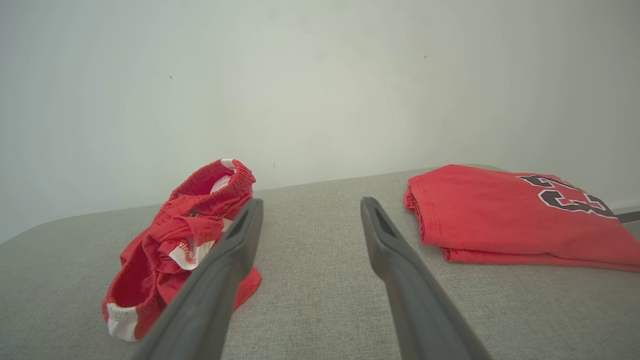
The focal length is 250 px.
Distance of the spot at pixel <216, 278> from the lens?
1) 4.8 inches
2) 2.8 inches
2
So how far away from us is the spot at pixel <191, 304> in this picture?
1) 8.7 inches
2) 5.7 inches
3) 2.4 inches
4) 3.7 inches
3
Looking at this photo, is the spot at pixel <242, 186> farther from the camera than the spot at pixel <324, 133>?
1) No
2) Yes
1
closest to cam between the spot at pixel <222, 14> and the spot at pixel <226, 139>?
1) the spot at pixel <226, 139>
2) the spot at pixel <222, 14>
2
